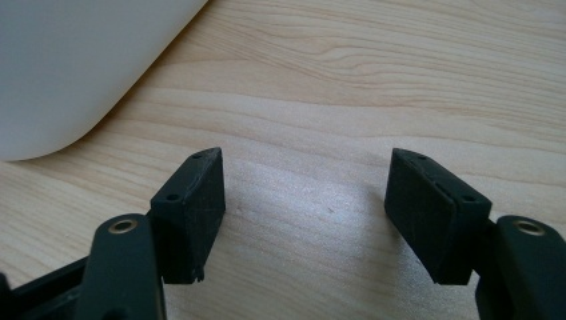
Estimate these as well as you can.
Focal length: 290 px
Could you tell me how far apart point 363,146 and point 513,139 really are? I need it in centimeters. 6.4 cm
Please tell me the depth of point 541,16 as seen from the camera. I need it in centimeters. 16.1 cm
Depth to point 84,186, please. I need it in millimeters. 110 mm
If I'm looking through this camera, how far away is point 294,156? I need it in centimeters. 11.7 cm
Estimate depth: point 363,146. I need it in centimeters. 11.9 cm
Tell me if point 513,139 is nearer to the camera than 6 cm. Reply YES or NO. NO
